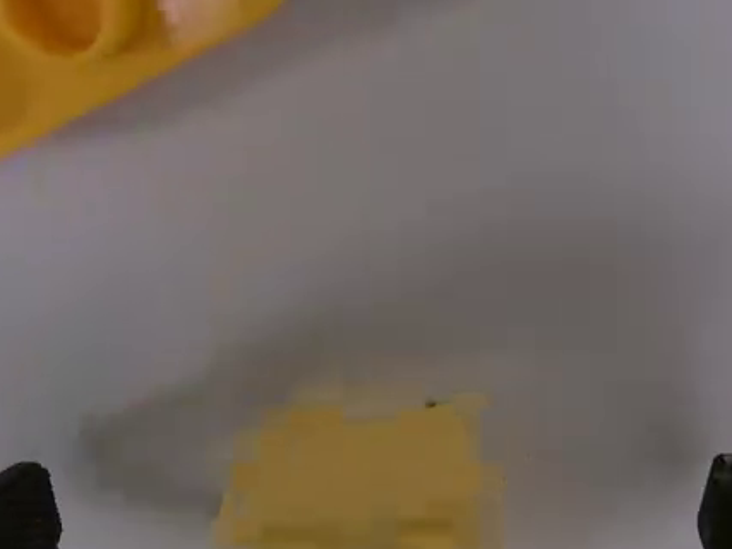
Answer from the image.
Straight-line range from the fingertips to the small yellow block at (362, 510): 1.8 cm.
